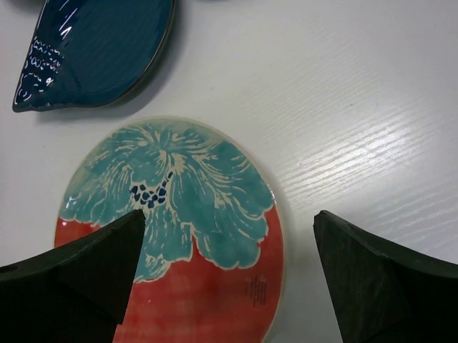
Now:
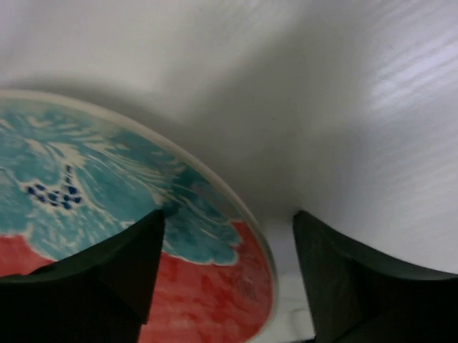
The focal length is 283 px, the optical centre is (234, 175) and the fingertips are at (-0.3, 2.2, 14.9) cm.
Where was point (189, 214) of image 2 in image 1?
[234, 215]
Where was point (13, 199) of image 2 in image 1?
[119, 194]
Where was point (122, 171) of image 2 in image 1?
[203, 178]
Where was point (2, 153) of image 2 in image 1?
[139, 159]
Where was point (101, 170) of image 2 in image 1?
[190, 177]
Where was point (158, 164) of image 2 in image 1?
[230, 170]
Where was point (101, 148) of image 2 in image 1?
[200, 159]
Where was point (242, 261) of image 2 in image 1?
[262, 258]
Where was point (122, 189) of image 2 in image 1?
[196, 193]
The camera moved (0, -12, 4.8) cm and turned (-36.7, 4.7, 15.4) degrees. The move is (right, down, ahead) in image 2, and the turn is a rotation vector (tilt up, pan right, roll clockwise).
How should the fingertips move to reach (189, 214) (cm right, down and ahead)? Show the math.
Match in image 1: (234, 215)
Lens distortion: small
With the camera's turn undone = (234, 215) rotated by (36.7, -4.7, -15.4) degrees = (193, 25)
Parallax in y = 25 - 214 = -189 px
Pixels from centre = 25 - 175 = -150 px
Depth = (focal length * move down - pixels from centre * move ahead) / parallax = (283 * (-12) - (-150) * 4.8) / (-189) = (-3396 - (-720)) / (-189) = -2676 / (-189) = 14.2 cm
Right of the camera = (x - centre x) * depth / focal length = (189 - 234) * 14.2 / 283 = -2.3 cm
Down from the camera = (y - centre y) * depth / focal length = (214 - 175) * 14.2 / 283 = 2.0 cm
From the fingertips = (right, down, depth) - fingertips = (-2.3, 2.0, 14.2) - (-0.3, 2.2, 14.9) = (-2.0, -0.2, -0.7) cm
Between the fingers? yes
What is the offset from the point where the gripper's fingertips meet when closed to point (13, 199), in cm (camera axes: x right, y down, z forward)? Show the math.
Match in image 1: (119, 194)
Lens distortion: small
With the camera's turn undone = (119, 194) rotated by (36.7, -4.7, -15.4) degrees = (55, 35)
Parallax in y = 35 - 199 = -164 px
Pixels from centre = 35 - 175 = -140 px
Depth = (focal length * move down - pixels from centre * move ahead) / parallax = (283 * (-12) - (-140) * 4.8) / (-164) = (-3396 - (-672)) / (-164) = -2724 / (-164) = 16.6 cm
Right of the camera = (x - centre x) * depth / focal length = (13 - 234) * 16.6 / 283 = -13.0 cm
Down from the camera = (y - centre y) * depth / focal length = (199 - 175) * 16.6 / 283 = 1.4 cm
From the fingertips = (right, down, depth) - fingertips = (-13.0, 1.4, 16.6) - (-0.3, 2.2, 14.9) = (-12.7, -0.8, 1.7) cm
Between the fingers? no
